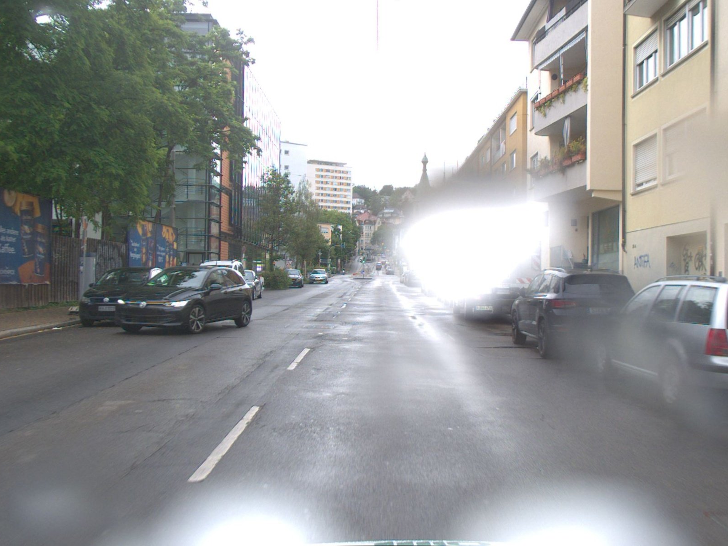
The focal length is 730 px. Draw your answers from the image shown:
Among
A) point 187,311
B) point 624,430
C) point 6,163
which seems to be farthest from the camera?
point 6,163

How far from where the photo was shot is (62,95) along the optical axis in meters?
19.8

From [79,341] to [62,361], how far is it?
128 inches

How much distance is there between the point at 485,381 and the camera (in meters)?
10.1

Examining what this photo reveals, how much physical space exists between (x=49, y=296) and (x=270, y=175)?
33167 mm

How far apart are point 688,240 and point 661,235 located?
3.02 feet

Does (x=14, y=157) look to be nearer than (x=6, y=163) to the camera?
Yes

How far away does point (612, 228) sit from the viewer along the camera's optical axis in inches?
1128

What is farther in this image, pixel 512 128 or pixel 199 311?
pixel 512 128

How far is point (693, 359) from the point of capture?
25.7 ft

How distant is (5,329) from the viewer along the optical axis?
15956 mm

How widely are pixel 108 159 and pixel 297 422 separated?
15.5m

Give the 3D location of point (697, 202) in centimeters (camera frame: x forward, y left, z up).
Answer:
(1799, -832, 168)

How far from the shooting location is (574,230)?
108ft

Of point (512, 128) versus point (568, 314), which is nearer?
point (568, 314)

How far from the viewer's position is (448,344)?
15071mm

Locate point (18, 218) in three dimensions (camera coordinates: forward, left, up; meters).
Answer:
(21.44, 9.88, 1.50)

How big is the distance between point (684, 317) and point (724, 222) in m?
9.40

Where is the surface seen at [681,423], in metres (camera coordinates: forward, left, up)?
(7.39, -3.25, -1.47)

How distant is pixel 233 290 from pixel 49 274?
8523mm

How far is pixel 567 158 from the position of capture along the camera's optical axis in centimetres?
2885

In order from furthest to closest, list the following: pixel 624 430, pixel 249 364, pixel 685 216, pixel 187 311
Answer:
pixel 685 216 → pixel 187 311 → pixel 249 364 → pixel 624 430

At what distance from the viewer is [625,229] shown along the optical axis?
23014mm
